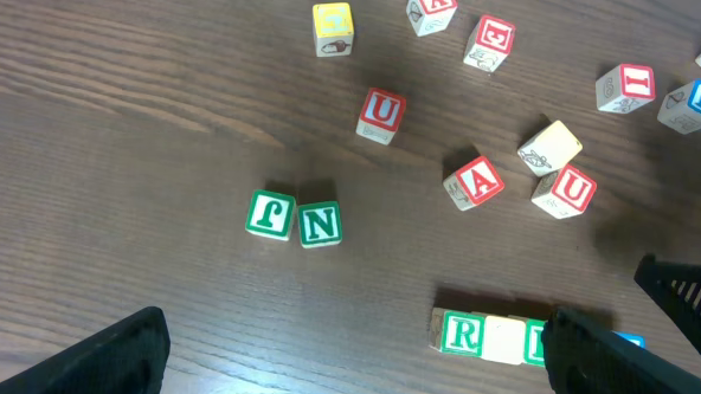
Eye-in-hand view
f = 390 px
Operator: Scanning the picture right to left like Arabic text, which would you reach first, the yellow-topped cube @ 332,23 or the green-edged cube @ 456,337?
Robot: The green-edged cube.
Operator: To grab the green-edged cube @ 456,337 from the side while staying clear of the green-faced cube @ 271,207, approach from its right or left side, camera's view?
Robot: Right.
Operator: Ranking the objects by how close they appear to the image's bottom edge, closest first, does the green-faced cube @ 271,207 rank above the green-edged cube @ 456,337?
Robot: No.
